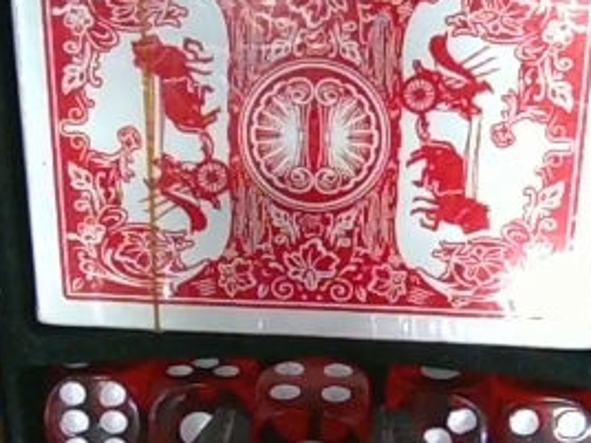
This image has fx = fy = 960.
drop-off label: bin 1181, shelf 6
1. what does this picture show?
it shows a wrapped deck of playing cards with a red and white back, sitting above a row of red dice.
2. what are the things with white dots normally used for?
rolling numbers in games
3. What is the depth value of the red card deck seen at (318, 115) in cm?
14.3 cm
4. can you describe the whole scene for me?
a deck of cards with an ornate red and white design is lying face down on a dark surface, with a shiny clear wrapper and a thin gold strip running down it. below it is a row of see-through red dice with white pips. the bottom edge of the photo cuts off some of the dice.
5. distance the red card deck seen at (318, 115) and the point at (565, 208)
Report lengths in cm.
3.9 cm
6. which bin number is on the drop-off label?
the label says bin 1181.
